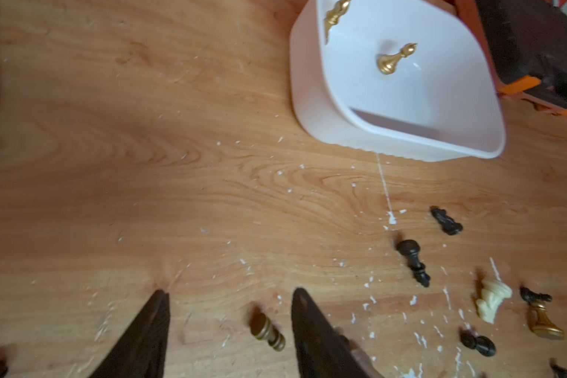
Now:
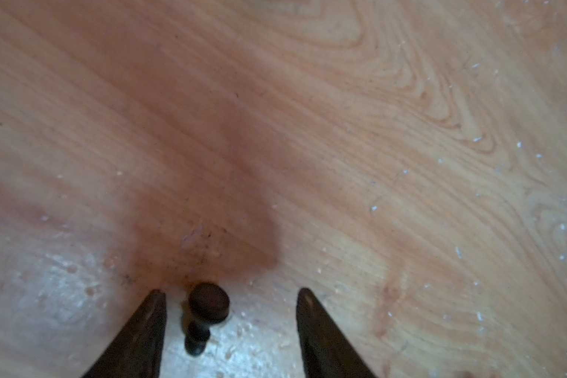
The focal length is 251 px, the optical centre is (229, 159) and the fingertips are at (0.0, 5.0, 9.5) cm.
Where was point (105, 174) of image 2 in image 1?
out of view
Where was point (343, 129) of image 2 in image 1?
[71, 205]
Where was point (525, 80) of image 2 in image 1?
[203, 105]
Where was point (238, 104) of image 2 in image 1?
out of view
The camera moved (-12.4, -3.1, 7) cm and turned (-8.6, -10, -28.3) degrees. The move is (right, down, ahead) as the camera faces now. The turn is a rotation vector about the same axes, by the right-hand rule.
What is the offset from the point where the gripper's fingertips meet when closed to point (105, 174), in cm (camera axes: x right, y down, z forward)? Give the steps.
Match in image 1: out of view, so can't triangulate
Depth by eye ≈ 8.9 cm
Right of the camera = (x - centre x) * depth / focal length = (105 - 229) * 8.9 / 251 = -4.4 cm
Down from the camera = (y - centre y) * depth / focal length = (174 - 159) * 8.9 / 251 = 0.5 cm
Offset = (right, down, depth) - fingertips = (-4.4, 0.5, 8.9) - (0.0, 5.0, 9.5) = (-4.4, -4.5, -0.6) cm
Would the fingertips close on that exact spot? no
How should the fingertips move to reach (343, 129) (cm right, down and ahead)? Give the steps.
Match in image 1: (71, 205)
Lens distortion: small
Corrected for the turn = (71, 205) rotated by (8.6, 10, 28.3) degrees = (131, 103)
Parallax in x = 131 - 343 = -212 px
Pixels from centre = 131 - 229 = -98 px
Depth = (focal length * move right - pixels from centre * move ahead) / parallax = (251 * (-12.4) - (-98) * 7) / (-212) = (-3112.4 - (-686)) / (-212) = -2426.4 / (-212) = 11.4 cm
Right of the camera = (x - centre x) * depth / focal length = (343 - 229) * 11.4 / 251 = 5.2 cm
Down from the camera = (y - centre y) * depth / focal length = (129 - 159) * 11.4 / 251 = -1.4 cm
Offset = (right, down, depth) - fingertips = (5.2, -1.4, 11.4) - (0.0, 5.0, 9.5) = (5.2, -6.4, 1.9) cm
Would the fingertips close on that exact spot? no
